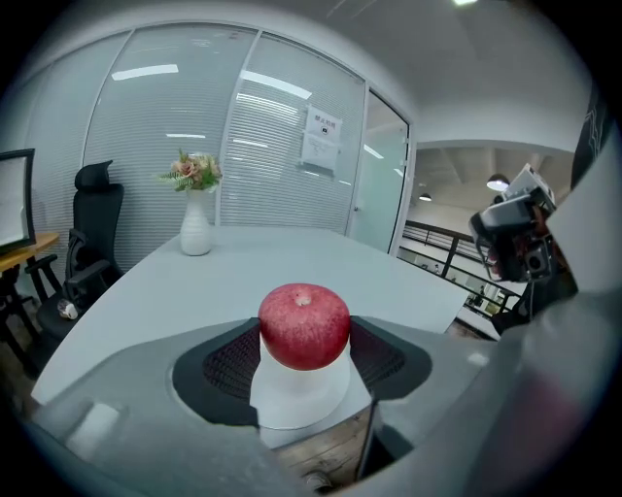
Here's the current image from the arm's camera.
Does the gap between the lens and the apple at [303, 326] exceed 0.05 metres?
A) Yes
B) No
A

What is the depth separation between the point at [236, 174] and the point at [379, 178], the farther of the two?
A) 0.902 metres
B) 0.439 metres
C) 3.814 metres
D) 1.855 metres
A

Using depth, how far is the apple at [303, 326] from the point at [247, 120]?
A) 0.677 metres
B) 1.173 metres
C) 0.391 metres
D) 0.225 metres
B

Please compute the straight-line distance between the point at [394, 313] and the point at [307, 232].
A) 0.781 metres
B) 0.486 metres
A

Tell me if the point at [394, 313] is farther away than the point at [247, 120].
A) Yes
B) No
B

I need to know if the point at [380, 249] is closer than 1 metre to the camera.
A) No
B) Yes
A

